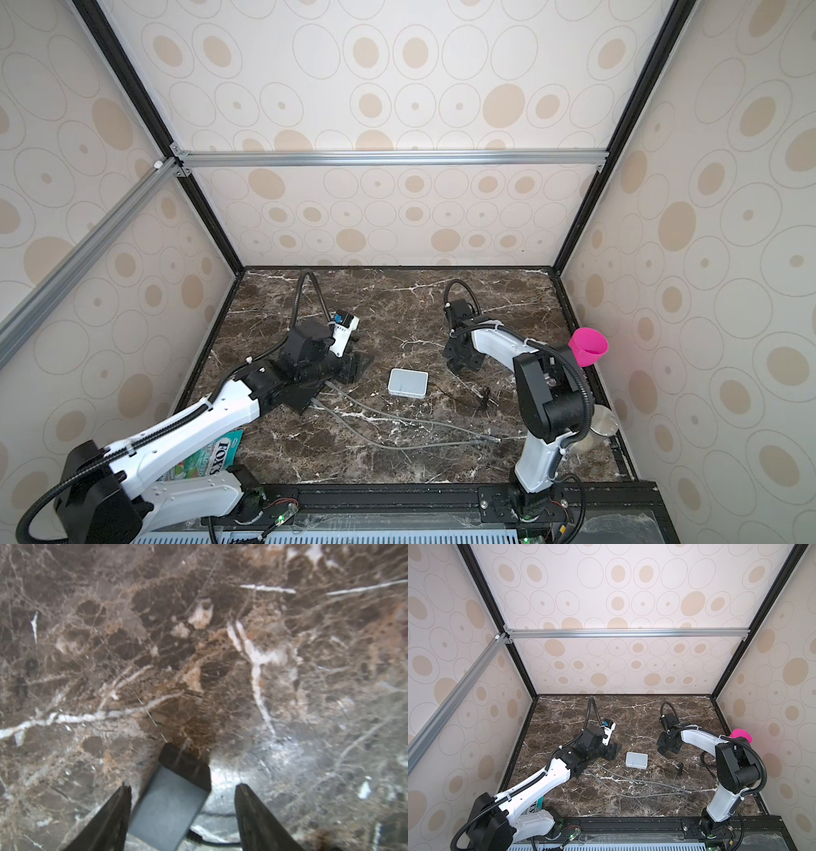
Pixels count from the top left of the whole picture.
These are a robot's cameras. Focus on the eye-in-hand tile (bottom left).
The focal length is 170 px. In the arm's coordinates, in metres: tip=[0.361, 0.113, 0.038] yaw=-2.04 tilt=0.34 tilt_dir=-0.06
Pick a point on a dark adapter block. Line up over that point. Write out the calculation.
Dark adapter block: pixel (167, 813)
Where the gripper would land: (182, 794)
Offset right in the image: about -0.009 m
Offset up in the image: about -0.011 m
Image right, in the arm's axes = (cos(yaw), sin(yaw)) = (cos(-2.04), sin(-2.04)) = (-0.452, -0.892)
Image up, in the arm's axes = (-sin(yaw), cos(yaw)) = (0.892, -0.452)
Move = offset right * image right + offset up * image up = -0.009 * (-0.452, -0.892) + (-0.011) * (0.892, -0.452) = (-0.006, 0.013) m
New position = tip + move = (0.361, 0.113) + (-0.006, 0.013) = (0.355, 0.126) m
Length of the move = sqrt((-0.006)^2 + 0.013^2) = 0.014 m
Lined up already (within 0.02 m)? 0.014 < 0.02, so yes
